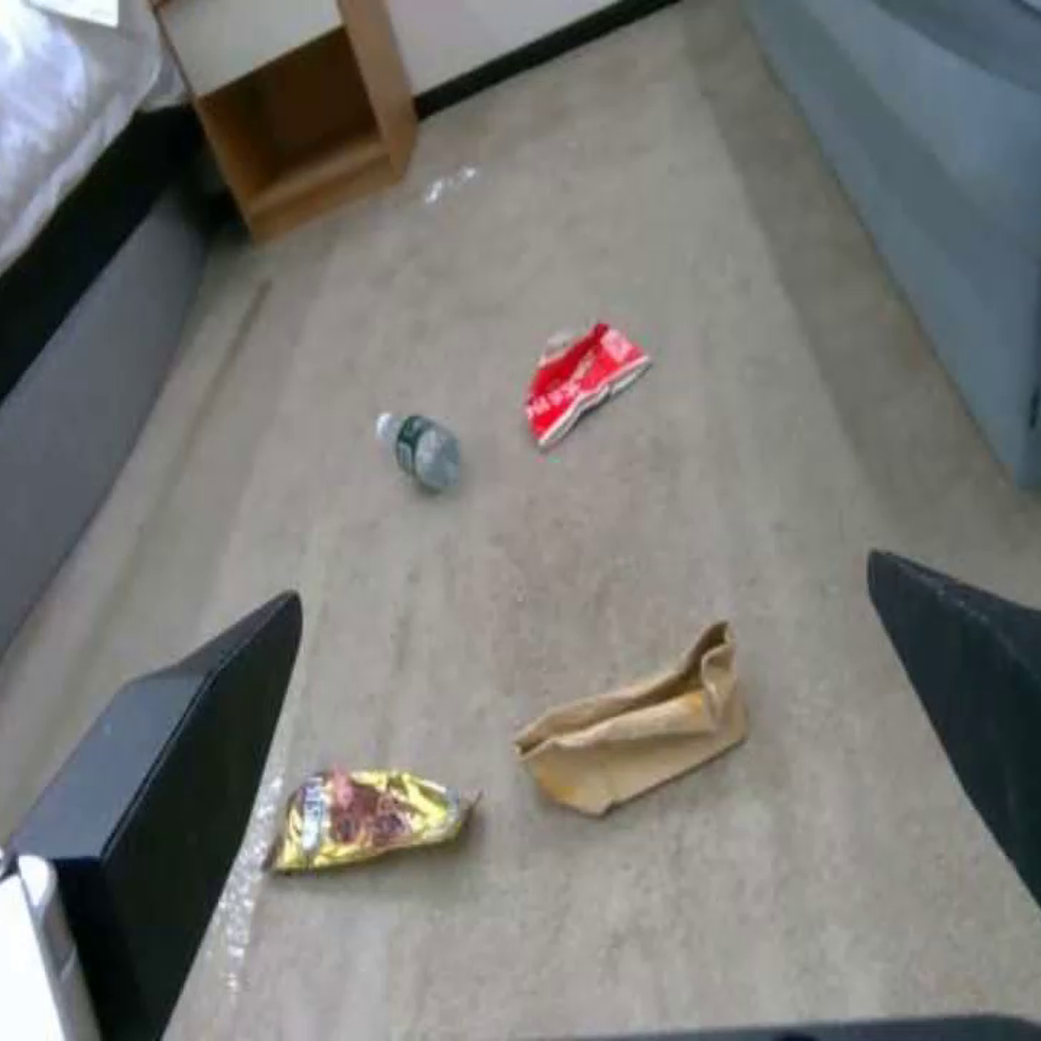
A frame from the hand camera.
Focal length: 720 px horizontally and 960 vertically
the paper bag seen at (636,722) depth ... 54.9 cm
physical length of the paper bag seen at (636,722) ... 16.8 cm
